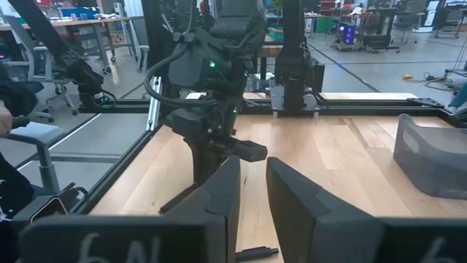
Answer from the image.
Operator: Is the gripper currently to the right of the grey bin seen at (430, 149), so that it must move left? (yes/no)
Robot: no
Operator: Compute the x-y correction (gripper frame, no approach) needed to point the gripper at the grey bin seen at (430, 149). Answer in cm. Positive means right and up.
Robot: [27.6, -9.0]
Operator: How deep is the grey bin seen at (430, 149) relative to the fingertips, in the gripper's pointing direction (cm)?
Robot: 21.4
